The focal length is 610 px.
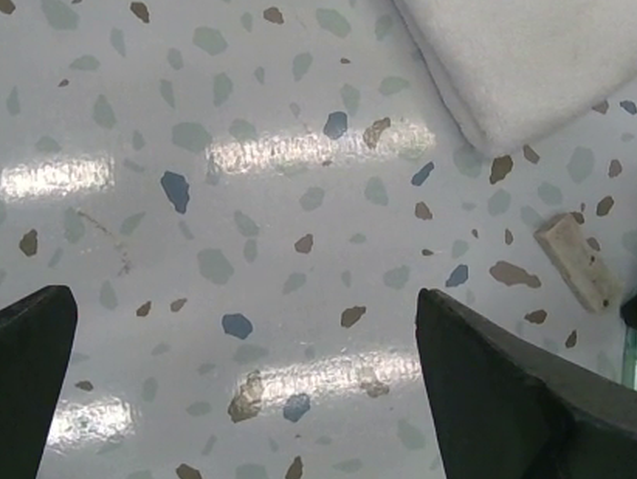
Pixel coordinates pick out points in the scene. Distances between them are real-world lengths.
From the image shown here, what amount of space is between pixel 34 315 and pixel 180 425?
0.193 m

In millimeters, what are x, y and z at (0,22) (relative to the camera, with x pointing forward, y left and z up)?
(274, 153, 104)

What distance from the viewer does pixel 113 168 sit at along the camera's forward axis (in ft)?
0.944

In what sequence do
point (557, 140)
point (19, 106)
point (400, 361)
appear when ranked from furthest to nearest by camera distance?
point (557, 140) > point (400, 361) > point (19, 106)

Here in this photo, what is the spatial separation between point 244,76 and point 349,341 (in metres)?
0.146

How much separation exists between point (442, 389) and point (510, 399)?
0.035 meters

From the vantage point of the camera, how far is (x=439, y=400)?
13.2 cm

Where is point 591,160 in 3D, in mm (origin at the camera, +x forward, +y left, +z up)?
(352, -155, 45)

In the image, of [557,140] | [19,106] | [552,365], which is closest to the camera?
[552,365]

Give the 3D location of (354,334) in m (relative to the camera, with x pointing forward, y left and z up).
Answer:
(0.318, -0.018, -0.048)

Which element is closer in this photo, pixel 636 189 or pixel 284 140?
pixel 284 140

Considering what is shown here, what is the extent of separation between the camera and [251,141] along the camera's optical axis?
30.4 centimetres

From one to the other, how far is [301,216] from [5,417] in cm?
21.4

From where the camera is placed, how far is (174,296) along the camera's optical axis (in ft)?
0.970

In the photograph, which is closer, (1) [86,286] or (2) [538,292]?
(1) [86,286]

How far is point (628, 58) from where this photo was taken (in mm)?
322

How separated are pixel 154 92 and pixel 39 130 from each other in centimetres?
5.8

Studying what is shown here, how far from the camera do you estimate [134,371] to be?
291 mm

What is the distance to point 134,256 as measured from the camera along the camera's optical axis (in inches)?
11.45

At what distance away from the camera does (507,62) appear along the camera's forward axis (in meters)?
0.304

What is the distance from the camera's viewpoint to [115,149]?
288 mm

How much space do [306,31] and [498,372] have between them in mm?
250
